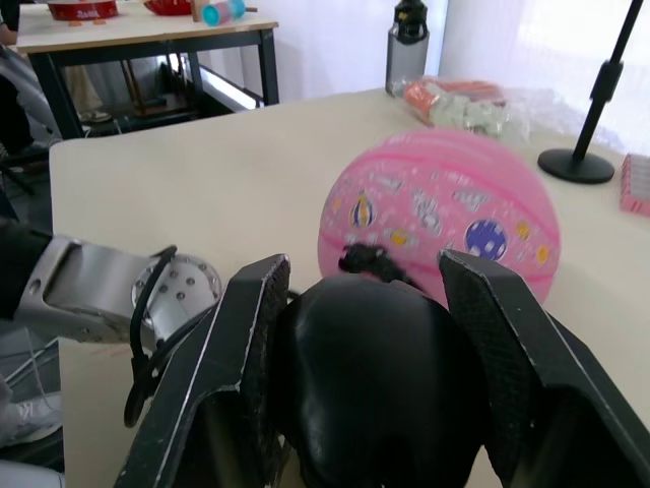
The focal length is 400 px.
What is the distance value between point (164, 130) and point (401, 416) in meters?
0.802

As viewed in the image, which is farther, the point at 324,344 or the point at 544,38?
the point at 544,38

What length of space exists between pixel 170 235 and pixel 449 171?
1.139ft

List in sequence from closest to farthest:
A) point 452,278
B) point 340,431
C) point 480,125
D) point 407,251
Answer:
point 340,431, point 452,278, point 407,251, point 480,125

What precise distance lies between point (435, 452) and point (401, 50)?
89.4cm

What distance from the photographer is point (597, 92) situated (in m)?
0.531

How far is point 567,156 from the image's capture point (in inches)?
23.70

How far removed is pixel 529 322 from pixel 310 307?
0.124 feet

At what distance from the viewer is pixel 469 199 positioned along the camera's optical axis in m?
0.236

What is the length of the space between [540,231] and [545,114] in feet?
1.606

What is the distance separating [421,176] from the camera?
0.247m

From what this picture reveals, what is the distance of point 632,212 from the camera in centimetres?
50.0

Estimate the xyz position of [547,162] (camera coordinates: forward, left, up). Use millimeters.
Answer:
(589, -331, 118)

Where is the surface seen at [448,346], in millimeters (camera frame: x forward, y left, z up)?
(72, -22, -19)

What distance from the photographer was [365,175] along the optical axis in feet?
0.880

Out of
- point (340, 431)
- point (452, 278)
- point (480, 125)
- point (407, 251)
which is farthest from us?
point (480, 125)

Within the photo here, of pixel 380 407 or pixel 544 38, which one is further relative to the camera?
pixel 544 38

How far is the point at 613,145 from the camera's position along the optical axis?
0.678 m

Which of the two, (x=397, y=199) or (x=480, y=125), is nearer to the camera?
(x=397, y=199)

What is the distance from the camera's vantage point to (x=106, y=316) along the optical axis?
248 mm

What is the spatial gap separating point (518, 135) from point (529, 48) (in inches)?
12.20

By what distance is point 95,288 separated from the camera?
9.90 inches

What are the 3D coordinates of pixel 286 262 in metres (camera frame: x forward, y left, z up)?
(0.093, 0.010, -0.005)
